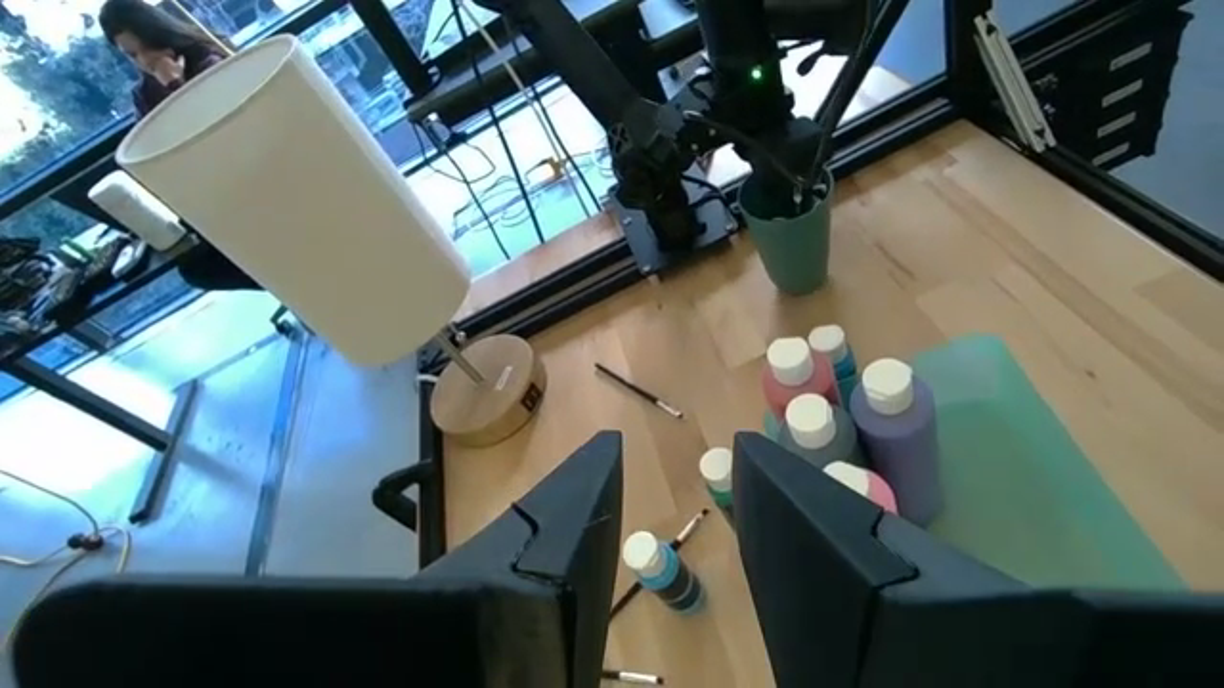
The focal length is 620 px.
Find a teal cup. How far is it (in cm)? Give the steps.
Pixel: (788, 237)
Opposite edges: (750, 233), (829, 233)
Size in pixels = 829 − 750 = 79 px
True size ≈ 7.2 cm
Distance = focal length × true size ÷ size in pixels = 620 × 7.2 ÷ 79 = 56.5 cm
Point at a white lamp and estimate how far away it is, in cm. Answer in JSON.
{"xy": [253, 150], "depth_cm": 42.4}
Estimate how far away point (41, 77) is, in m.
2.69
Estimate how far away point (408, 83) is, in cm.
107.8
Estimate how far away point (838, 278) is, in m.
0.64
